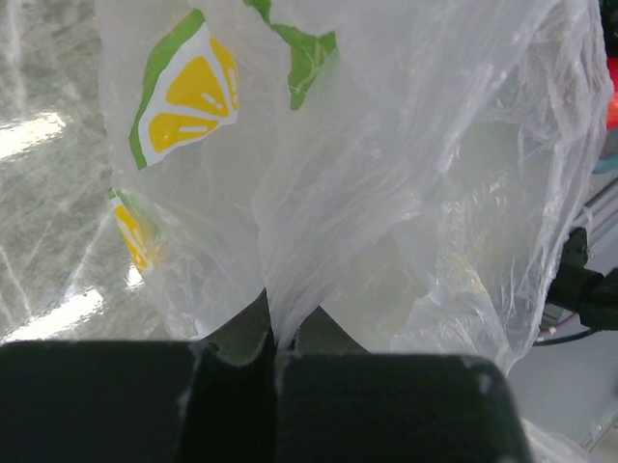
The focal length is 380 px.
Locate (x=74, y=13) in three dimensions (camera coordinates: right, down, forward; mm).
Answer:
(-146, -138, 234)

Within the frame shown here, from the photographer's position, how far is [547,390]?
639mm

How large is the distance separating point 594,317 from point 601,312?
0.61 inches

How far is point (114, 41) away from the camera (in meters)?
0.244

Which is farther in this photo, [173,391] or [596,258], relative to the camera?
[596,258]

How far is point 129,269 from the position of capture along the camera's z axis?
0.931 feet

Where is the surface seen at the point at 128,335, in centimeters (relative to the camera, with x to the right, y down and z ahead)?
(-14.0, 8.0, 29.4)

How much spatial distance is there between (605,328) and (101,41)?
594 millimetres

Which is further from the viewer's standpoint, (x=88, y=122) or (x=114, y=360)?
(x=88, y=122)

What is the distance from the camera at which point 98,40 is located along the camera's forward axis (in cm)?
24.2

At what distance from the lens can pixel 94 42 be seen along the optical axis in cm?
24.2

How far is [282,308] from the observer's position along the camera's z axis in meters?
0.102

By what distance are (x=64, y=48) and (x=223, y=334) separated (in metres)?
0.245

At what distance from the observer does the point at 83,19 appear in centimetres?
23.7

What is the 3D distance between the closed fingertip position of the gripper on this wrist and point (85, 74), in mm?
207

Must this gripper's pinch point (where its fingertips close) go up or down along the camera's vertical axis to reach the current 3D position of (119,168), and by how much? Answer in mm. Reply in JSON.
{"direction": "up", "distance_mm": 64}

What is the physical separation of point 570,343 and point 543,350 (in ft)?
0.268

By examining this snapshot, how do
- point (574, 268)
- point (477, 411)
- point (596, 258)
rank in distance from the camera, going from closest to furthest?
point (477, 411) → point (574, 268) → point (596, 258)

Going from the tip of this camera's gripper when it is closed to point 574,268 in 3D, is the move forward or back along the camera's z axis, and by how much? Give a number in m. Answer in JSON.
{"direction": "forward", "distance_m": 0.358}

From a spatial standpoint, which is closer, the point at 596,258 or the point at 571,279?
the point at 571,279

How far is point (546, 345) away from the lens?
0.601m

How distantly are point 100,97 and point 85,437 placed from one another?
27.3cm

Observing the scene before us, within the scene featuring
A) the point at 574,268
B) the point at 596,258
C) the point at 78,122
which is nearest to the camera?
the point at 78,122

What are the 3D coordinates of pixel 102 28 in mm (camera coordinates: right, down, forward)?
(-132, -133, 241)

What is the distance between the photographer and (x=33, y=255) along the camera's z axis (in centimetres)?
25.3

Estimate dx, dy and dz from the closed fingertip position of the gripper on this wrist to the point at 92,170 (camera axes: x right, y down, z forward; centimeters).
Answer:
(-14.2, -6.1, 10.8)

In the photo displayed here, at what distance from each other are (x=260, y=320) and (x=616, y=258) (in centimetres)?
78.8
